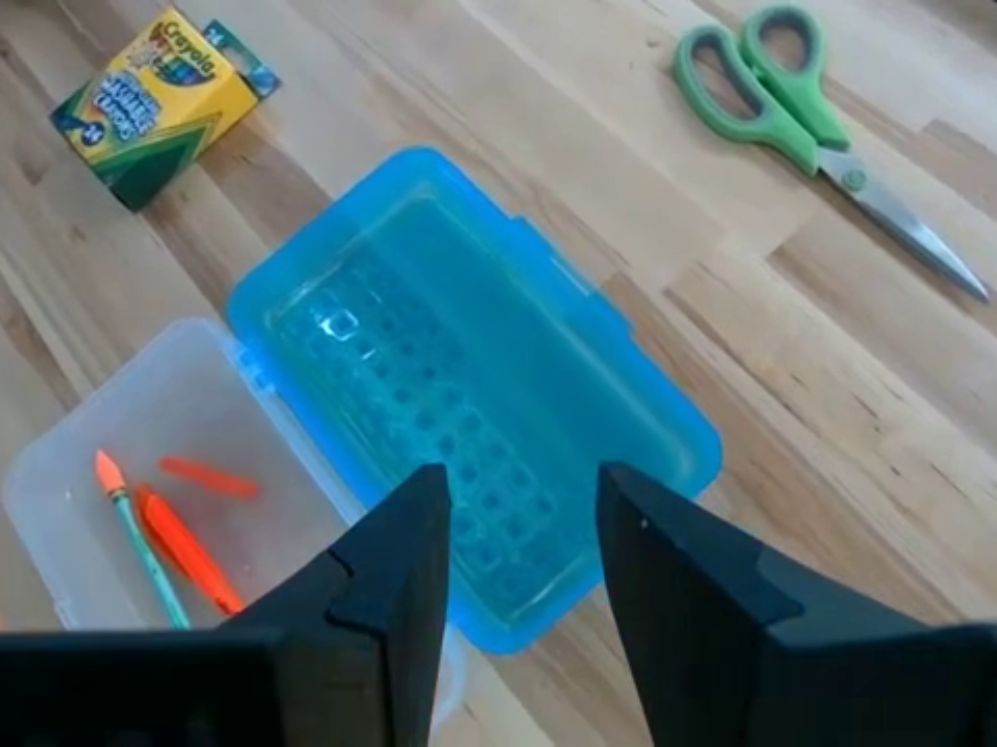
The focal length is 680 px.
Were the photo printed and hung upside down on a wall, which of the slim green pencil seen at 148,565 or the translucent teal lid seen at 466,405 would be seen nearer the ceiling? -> the slim green pencil
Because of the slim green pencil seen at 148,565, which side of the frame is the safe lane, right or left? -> right
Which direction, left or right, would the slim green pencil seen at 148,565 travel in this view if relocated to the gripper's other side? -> right
